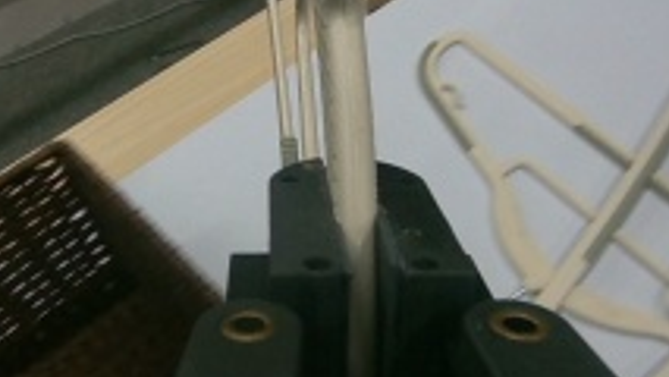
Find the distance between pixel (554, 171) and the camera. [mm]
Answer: About 474 mm.
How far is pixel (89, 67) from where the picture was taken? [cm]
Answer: 155.8 cm.
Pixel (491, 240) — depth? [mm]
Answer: Looks like 441 mm.
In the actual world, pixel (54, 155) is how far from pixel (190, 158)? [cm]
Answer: About 15.6 cm, straight-line.
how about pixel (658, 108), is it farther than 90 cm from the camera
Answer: no
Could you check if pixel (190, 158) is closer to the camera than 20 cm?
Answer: no
